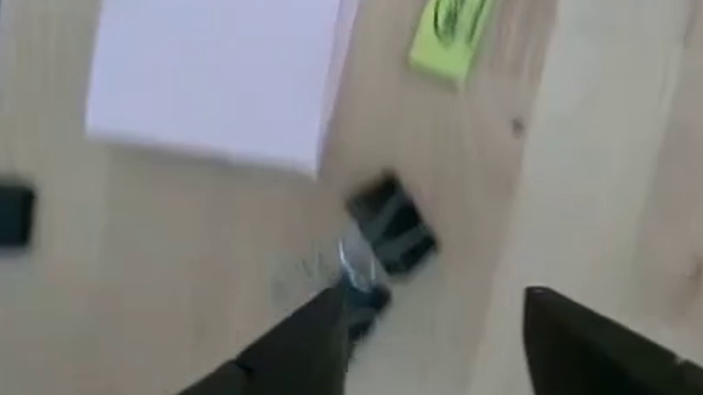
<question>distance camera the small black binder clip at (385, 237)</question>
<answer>About 0.191 meters</answer>
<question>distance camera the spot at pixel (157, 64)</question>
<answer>About 0.185 meters</answer>
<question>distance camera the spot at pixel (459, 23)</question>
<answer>About 0.187 meters</answer>
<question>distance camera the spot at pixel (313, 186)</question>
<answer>About 0.197 meters</answer>
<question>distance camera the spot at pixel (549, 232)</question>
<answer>About 0.196 meters</answer>
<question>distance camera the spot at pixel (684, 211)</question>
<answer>About 0.193 meters</answer>
